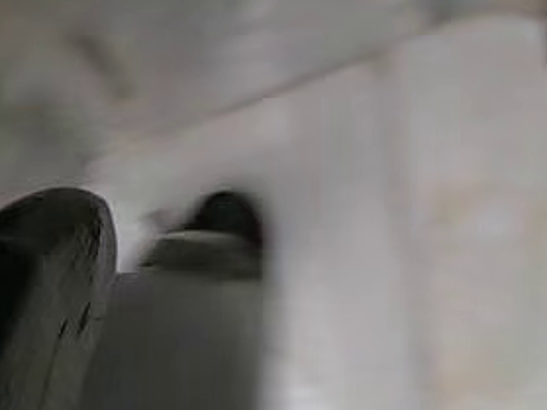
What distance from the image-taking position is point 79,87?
59.1 cm

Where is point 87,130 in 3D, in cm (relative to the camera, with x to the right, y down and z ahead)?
(-14.1, -5.7, 59.4)

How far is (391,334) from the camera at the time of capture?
1.975 feet

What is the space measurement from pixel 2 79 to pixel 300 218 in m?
0.25

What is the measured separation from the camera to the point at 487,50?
57.4cm

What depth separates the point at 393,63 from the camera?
1.899ft

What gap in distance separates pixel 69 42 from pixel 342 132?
214 millimetres

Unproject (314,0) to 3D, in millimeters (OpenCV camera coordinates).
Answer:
(30, -150, 577)

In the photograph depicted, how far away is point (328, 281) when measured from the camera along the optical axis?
59.9 centimetres

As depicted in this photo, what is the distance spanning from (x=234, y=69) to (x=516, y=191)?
22.7 centimetres

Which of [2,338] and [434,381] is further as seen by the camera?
[434,381]

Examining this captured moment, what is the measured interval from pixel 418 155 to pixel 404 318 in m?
0.12

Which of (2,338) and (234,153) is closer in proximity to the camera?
(2,338)

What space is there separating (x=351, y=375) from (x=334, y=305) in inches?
2.21

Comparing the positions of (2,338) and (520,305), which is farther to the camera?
(520,305)

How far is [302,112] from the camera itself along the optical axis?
58.6 cm

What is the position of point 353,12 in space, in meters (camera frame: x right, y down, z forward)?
(0.059, -0.141, 0.576)

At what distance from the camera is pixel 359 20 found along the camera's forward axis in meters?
0.58

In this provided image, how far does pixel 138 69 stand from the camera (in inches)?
23.14

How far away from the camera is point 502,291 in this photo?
596mm

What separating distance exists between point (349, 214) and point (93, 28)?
0.776 feet
